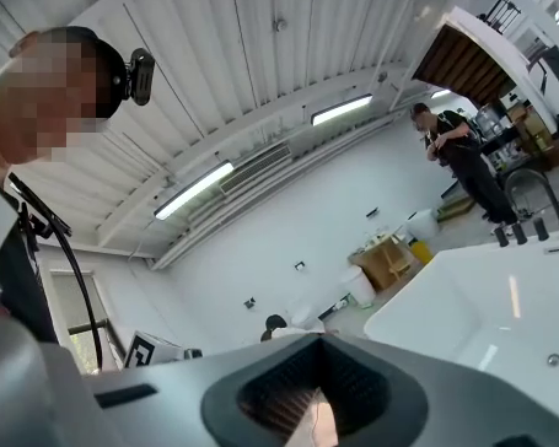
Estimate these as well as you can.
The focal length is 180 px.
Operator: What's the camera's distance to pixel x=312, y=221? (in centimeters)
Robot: Somewhere near 339.5 cm.
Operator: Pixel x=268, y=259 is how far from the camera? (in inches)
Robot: It's 129.3 in away.
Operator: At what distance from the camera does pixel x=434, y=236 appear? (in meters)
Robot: Looks like 2.572 m.
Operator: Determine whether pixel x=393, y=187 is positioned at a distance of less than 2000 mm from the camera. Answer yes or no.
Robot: no
